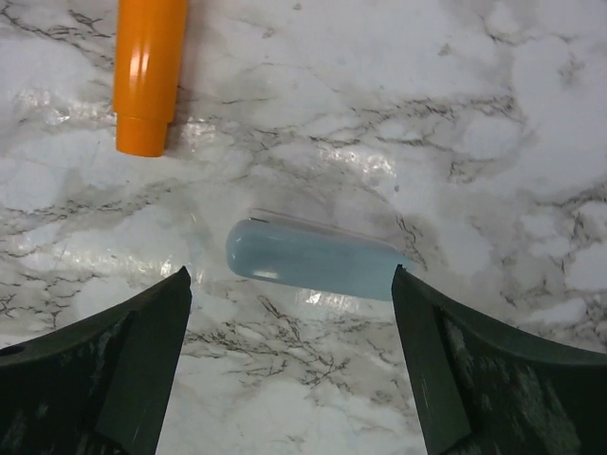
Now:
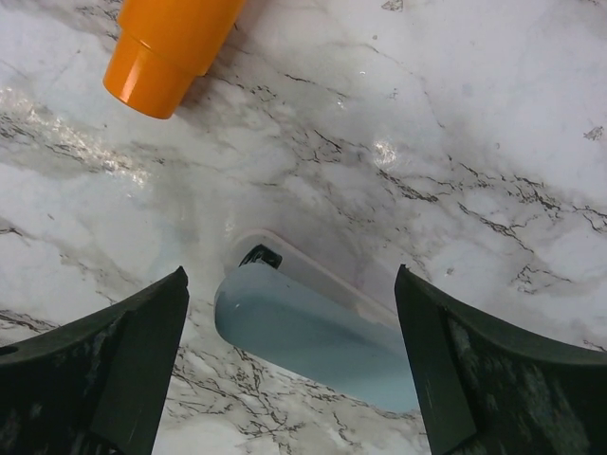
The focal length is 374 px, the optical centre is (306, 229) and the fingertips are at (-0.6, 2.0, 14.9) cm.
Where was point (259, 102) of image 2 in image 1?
[213, 127]
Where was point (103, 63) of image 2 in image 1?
[114, 142]
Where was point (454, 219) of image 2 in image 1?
[379, 149]
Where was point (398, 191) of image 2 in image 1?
[329, 145]
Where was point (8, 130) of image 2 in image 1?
[73, 208]
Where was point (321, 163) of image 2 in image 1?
[270, 149]
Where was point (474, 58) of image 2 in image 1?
[335, 40]
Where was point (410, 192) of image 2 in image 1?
[338, 144]
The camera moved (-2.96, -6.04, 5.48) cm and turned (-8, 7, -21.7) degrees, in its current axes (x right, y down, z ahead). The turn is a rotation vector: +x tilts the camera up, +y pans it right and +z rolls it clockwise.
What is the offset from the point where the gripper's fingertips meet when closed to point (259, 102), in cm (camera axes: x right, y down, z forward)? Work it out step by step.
Match in image 1: (213, 127)
Lens distortion: small
Corrected for the turn = (213, 127) rotated by (8, -7, 21.7) degrees = (217, 26)
Shift in y = 26 − 102 = -76 px
Pixels from centre = 26 − 229 = -203 px
Depth = (focal length × move down − pixels from centre × move ahead) ÷ shift = (374 × (-6.04) − (-203) × 5.48) ÷ (-76) = (-2258.96 − (-1112.44)) ÷ (-76) = -1146.52 ÷ (-76) = 15.1 cm
Right of the camera = (x − centre x) × depth ÷ focal length = (259 − 306) × 15.1 ÷ 374 = -1.9 cm
Down from the camera = (y − centre y) × depth ÷ focal length = (102 − 229) × 15.1 ÷ 374 = -5.1 cm
From the fingertips = (right, down, depth) − fingertips = (-1.9, -5.1, 15.1) − (-0.6, 2.0, 14.9) = (-1.3, -7.1, 0.2) cm
Between the fingers? no
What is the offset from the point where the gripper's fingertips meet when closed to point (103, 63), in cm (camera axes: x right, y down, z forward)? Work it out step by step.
Match in image 1: (114, 142)
Lens distortion: small
Corrected for the turn = (114, 142) rotated by (8, -7, 21.7) degrees = (103, -7)
Shift in y = -7 − 63 = -70 px
Pixels from centre = -7 − 229 = -236 px
Depth = (focal length × move down − pixels from centre × move ahead) ÷ shift = (374 × (-6.04) − (-236) × 5.48) ÷ (-70) = (-2258.96 − (-1293.28)) ÷ (-70) = -965.68 ÷ (-70) = 13.8 cm
Right of the camera = (x − centre x) × depth ÷ focal length = (103 − 306) × 13.8 ÷ 374 = -7.5 cm
Down from the camera = (y − centre y) × depth ÷ focal length = (63 − 229) × 13.8 ÷ 374 = -6.1 cm
From the fingertips = (right, down, depth) − fingertips = (-7.5, -6.1, 13.8) − (-0.6, 2.0, 14.9) = (-6.9, -8.1, -1.1) cm
Between the fingers? no
